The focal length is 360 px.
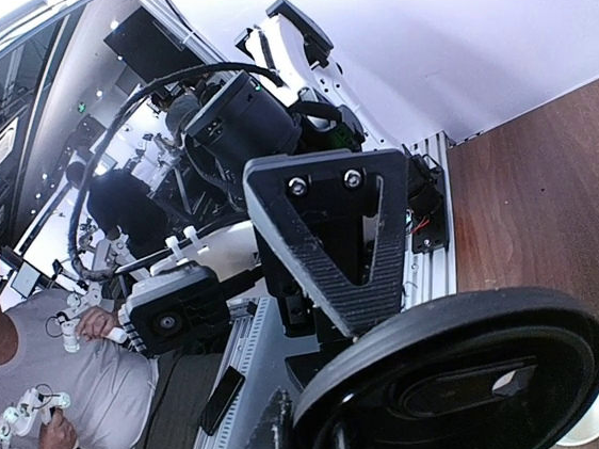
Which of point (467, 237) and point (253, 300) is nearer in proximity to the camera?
point (467, 237)

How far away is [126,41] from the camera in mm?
726

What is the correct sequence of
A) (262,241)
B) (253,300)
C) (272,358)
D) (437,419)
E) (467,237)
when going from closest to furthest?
(437,419), (262,241), (467,237), (272,358), (253,300)

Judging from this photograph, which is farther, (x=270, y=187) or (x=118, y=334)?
(x=118, y=334)

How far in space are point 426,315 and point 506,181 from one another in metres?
0.590

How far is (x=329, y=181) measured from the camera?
0.137 m

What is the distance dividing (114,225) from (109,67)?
2.743 metres

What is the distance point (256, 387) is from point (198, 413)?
0.684ft

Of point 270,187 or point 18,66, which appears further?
point 18,66

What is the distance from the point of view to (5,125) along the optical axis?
11.030 ft

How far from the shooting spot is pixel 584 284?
35.6 centimetres

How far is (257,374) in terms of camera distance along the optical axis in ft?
2.329

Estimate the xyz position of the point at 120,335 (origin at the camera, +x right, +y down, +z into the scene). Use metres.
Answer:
(-0.509, 0.319, 0.916)

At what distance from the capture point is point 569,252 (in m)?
0.396

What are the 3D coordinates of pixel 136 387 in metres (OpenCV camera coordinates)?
(-0.447, 0.452, 0.862)

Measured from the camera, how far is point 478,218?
21.88 inches

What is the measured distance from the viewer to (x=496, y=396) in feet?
0.302

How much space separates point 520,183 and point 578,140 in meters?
0.133

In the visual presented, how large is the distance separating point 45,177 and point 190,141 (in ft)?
17.535

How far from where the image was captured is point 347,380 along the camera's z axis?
0.230 ft

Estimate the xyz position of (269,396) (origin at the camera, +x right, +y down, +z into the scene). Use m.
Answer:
(-0.059, 0.331, 0.645)

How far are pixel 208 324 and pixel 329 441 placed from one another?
114 mm

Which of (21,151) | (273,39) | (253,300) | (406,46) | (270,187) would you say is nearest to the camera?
(270,187)
